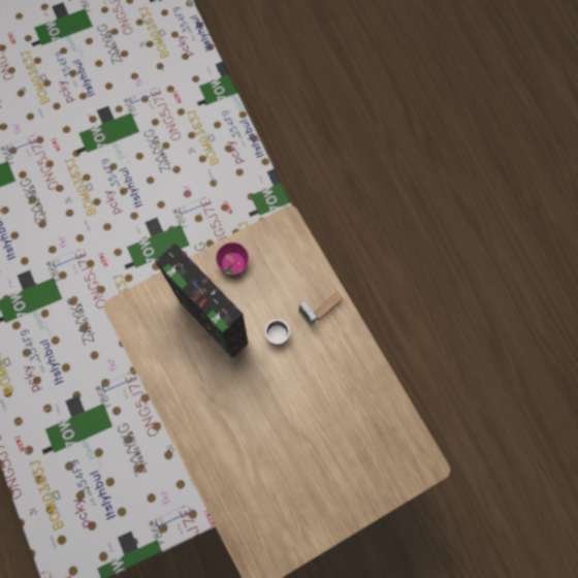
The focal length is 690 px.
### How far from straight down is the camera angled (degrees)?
13

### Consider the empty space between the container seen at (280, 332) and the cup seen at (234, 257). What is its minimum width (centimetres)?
9

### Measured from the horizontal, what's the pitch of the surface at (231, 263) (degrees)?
0

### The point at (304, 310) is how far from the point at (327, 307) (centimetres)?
6

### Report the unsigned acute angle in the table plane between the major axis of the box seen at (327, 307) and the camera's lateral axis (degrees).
41

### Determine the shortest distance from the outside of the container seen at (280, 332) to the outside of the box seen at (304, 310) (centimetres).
3

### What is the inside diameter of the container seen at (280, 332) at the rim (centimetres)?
3

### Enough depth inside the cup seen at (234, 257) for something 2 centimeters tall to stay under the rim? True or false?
True.

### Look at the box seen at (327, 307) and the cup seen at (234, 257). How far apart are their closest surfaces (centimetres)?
13

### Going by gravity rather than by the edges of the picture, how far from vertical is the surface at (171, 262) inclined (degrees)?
90

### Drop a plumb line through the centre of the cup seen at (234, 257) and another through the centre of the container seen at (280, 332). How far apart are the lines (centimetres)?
14

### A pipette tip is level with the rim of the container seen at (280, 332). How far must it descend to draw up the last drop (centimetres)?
4

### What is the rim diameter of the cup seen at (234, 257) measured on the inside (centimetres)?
5

